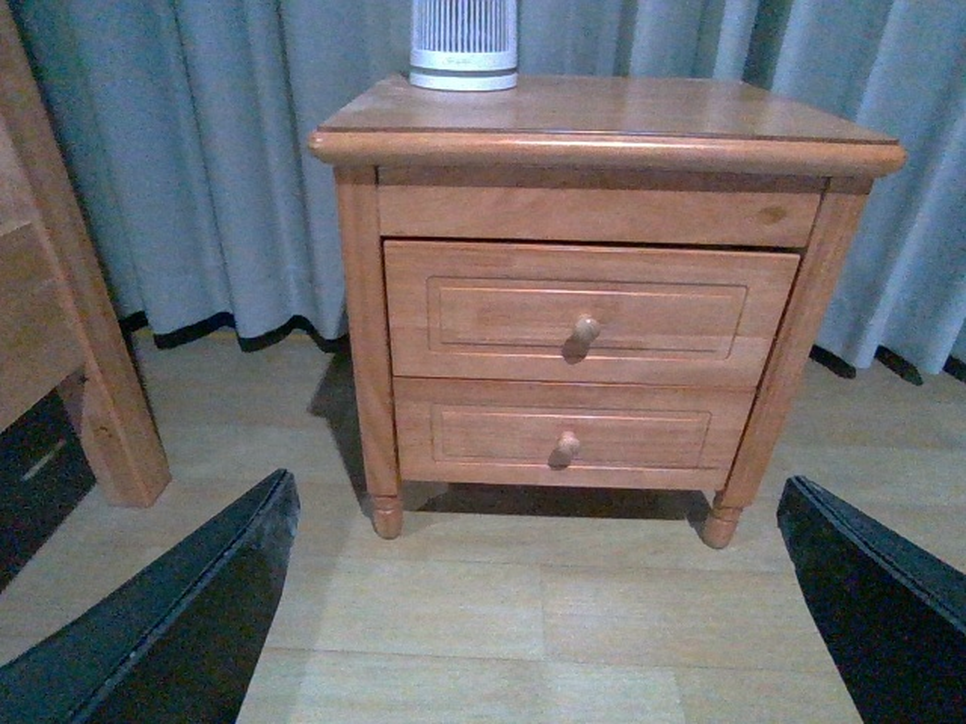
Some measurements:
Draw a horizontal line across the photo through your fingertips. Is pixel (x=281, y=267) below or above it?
above
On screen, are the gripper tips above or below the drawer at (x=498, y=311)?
below
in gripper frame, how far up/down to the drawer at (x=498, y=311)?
down: 16cm
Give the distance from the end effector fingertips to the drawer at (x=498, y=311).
45cm
